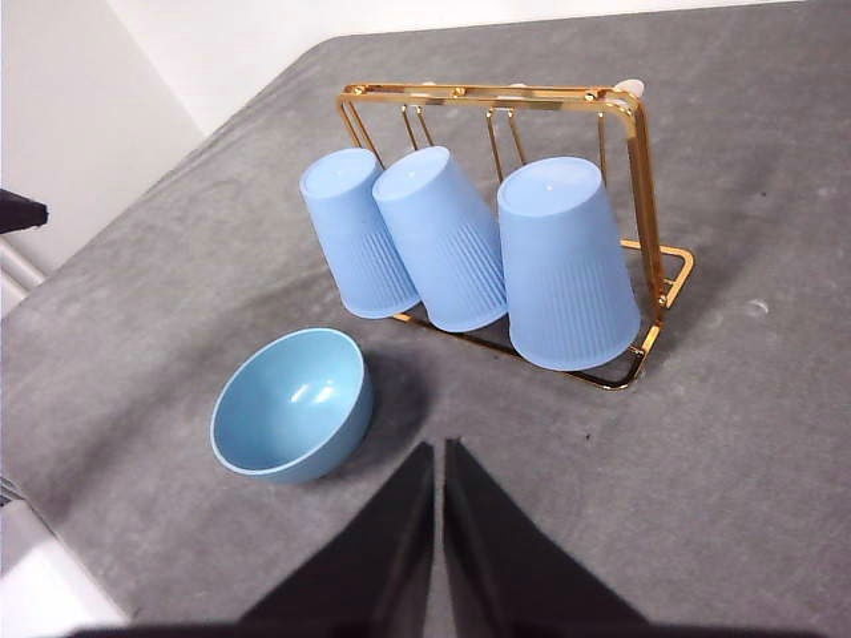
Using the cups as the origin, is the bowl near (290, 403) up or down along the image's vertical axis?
Down.

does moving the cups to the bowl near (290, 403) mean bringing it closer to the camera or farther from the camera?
Farther.

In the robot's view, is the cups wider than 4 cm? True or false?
True.

